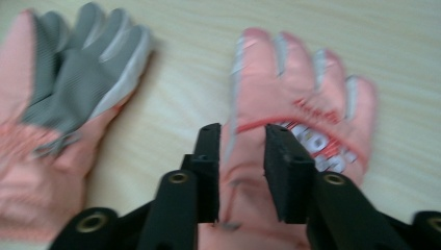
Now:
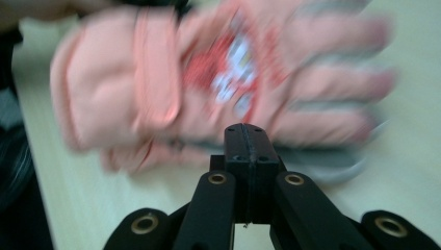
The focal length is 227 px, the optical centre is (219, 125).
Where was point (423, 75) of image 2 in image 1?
[222, 48]
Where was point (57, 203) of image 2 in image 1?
out of view
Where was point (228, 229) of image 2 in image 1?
on the gripper
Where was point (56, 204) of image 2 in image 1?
out of view
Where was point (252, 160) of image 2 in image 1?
on the gripper
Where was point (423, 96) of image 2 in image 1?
[222, 65]
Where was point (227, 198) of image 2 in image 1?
on the gripper
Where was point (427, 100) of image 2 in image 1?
[225, 68]
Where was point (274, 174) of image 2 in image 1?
on the gripper
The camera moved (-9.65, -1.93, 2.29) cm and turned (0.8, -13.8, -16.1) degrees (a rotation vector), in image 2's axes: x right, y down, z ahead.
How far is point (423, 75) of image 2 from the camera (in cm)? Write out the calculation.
In image 1: (222, 48)
Lens distortion: small
With the camera's turn undone = (222, 48) rotated by (-0.8, 13.8, 16.1) degrees = (299, 60)
Parallax in x = 299 - 423 = -124 px
Pixels from centre = 299 - 219 = 80 px
Depth = (focal length · move right - pixels from centre · move ahead) / parallax = (227 · (-9.65) - 80 · 2.29) / (-124) = (-2190.55 - 183.2) / (-124) = -2373.75 / (-124) = 19.1 cm
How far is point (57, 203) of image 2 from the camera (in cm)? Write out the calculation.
In image 1: out of view, so can't triangulate
Depth ≈ 19.7 cm
